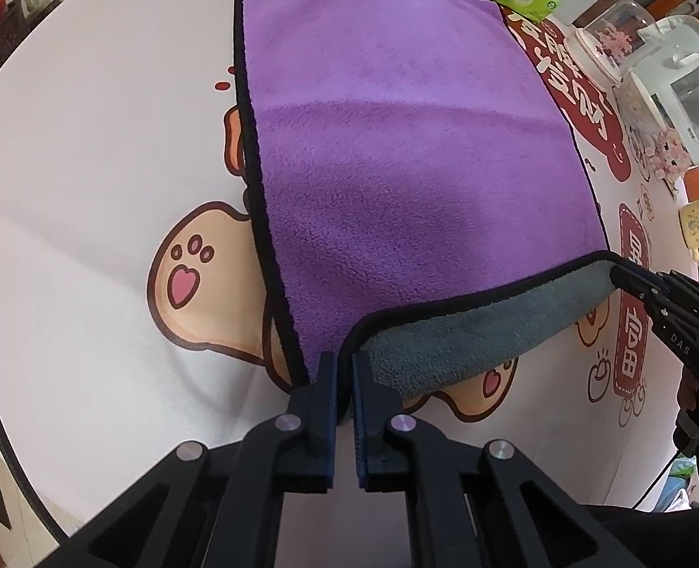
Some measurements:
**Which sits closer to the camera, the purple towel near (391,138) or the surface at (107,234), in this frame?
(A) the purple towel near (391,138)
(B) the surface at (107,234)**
B

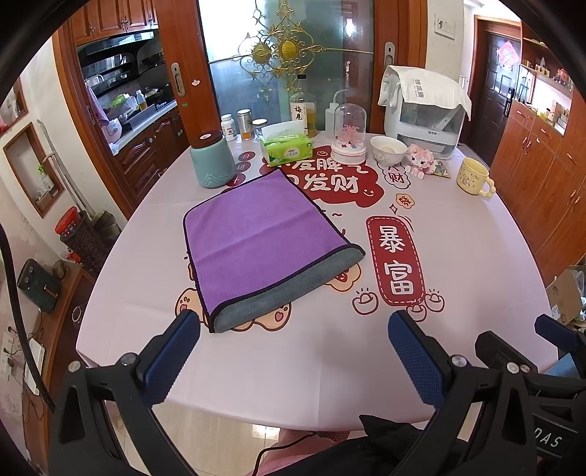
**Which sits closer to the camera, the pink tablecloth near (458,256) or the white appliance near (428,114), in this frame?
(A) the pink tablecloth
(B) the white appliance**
A

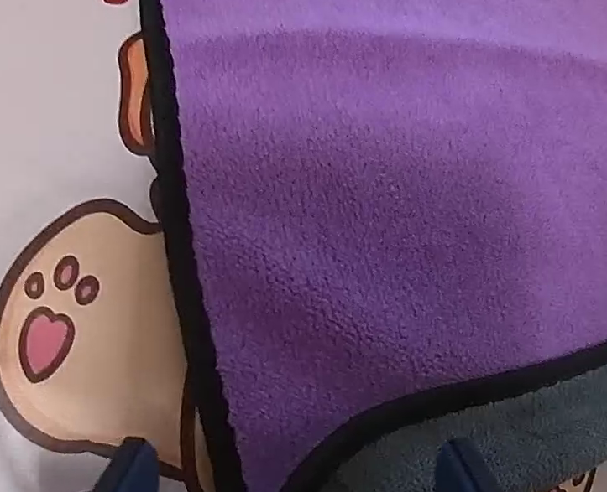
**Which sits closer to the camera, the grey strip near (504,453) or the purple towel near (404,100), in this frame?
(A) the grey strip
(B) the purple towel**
A

